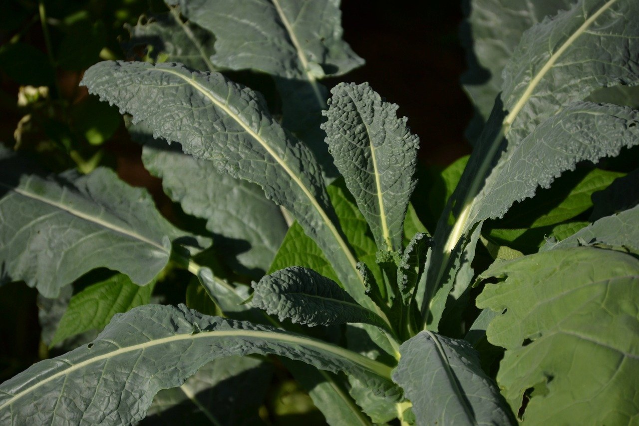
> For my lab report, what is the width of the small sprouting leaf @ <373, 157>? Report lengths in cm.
5.4 cm
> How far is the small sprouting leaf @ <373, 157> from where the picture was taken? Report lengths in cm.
55.9 cm
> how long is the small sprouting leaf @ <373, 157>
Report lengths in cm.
11.2 cm
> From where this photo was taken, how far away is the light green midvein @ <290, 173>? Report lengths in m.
0.575 m
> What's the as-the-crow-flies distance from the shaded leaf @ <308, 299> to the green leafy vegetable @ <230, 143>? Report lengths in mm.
125 mm
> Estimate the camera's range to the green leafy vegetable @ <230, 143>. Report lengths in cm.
55.7 cm
